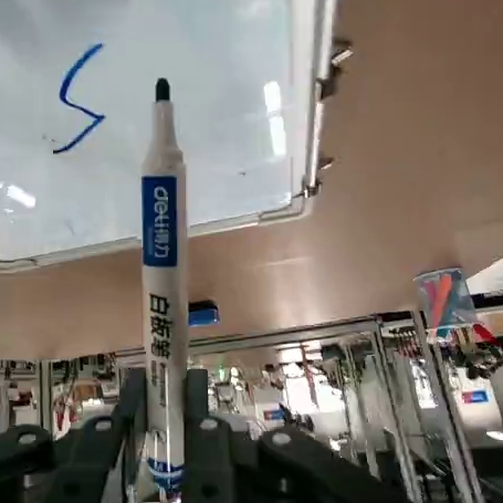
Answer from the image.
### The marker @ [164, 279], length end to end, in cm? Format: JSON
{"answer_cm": 13.0}

